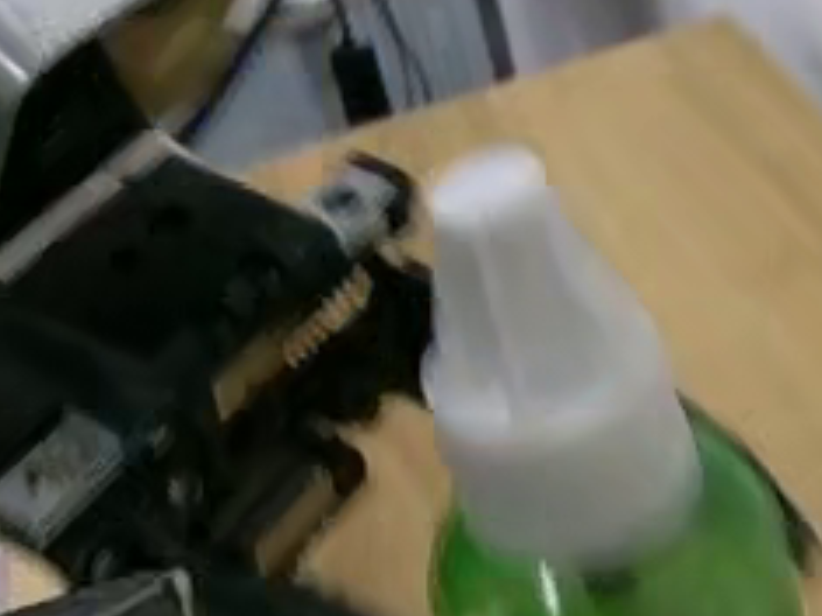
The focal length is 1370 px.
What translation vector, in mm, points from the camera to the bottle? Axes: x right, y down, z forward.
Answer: 8, 14, 166
